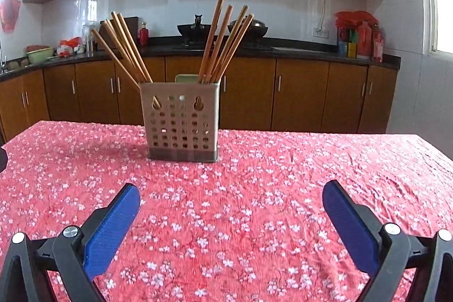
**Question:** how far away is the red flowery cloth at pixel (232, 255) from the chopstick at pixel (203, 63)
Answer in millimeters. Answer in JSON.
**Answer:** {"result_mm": 254}

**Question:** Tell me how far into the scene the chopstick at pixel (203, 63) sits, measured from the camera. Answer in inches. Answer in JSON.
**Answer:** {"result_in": 12}

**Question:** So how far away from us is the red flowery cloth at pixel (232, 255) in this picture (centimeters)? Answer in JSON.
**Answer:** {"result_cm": 21}

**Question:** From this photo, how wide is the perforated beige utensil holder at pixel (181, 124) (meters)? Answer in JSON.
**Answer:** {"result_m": 0.13}

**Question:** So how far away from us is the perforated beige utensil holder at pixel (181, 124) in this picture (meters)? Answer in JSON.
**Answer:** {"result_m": 0.36}

